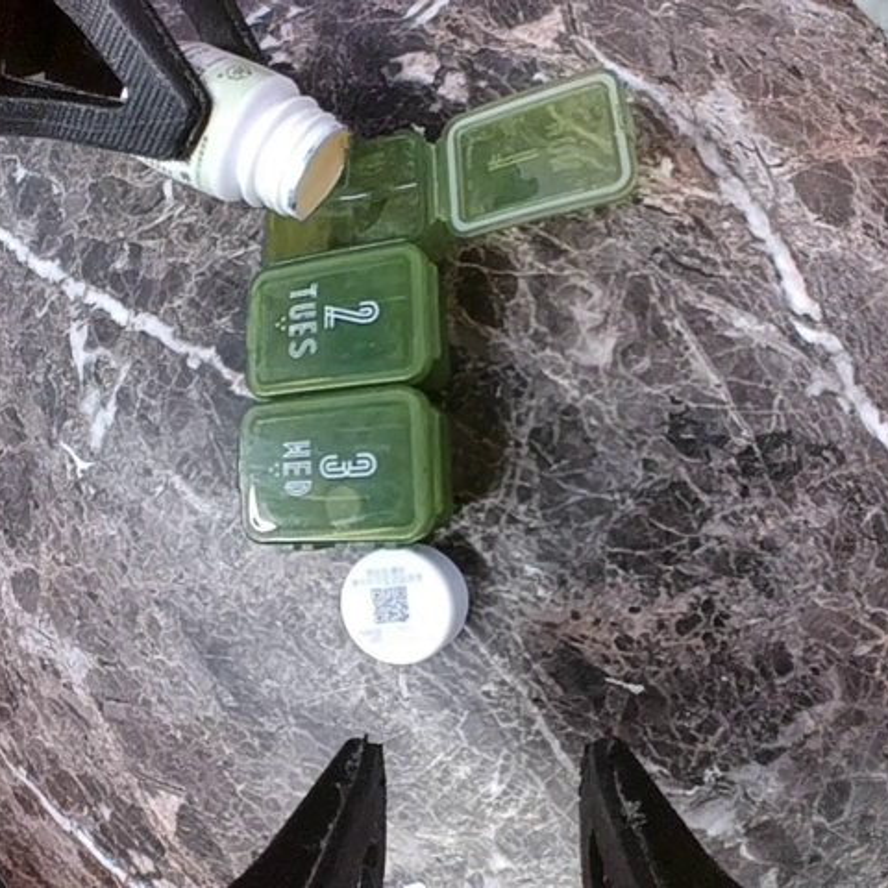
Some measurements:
Work out how much the end effector should move sideways and vertically to point at the lid at (544,152). Use a full sentence.
To center the lid at (544,152) on the tool axis, the gripper moves 0.012m right and 0.089m up.

Could you estimate how far the white pill bottle at (269,148) is from the fingertips of the gripper? Use a full sentence.
The white pill bottle at (269,148) is located 0.116m from the end effector's fingertips.

How far apart are the fingertips and the green pill organizer at (346,467)? Use a full sentence.
The gap from the gripper tips to the green pill organizer at (346,467) is around 0.059m.

Is the white cap at (406,596) positioned less than 0.072m from the arm's fingertips? Reply YES or NO.
YES

